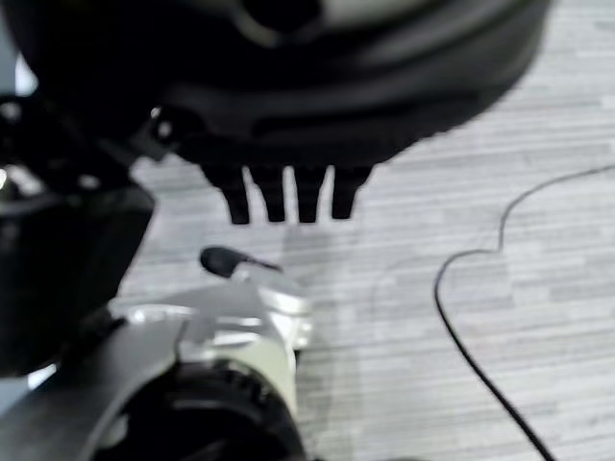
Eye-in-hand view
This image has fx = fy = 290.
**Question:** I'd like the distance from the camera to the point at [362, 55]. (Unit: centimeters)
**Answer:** Close to 5 cm.

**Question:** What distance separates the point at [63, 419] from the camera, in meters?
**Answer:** 0.08 m.

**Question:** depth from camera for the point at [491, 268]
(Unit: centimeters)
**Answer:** Looks like 66 cm.

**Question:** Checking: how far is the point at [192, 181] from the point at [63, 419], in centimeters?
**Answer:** 62 cm or so.

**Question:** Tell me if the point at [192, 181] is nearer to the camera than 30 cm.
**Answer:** No

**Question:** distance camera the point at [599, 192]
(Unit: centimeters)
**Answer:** Estimated at 68 cm.

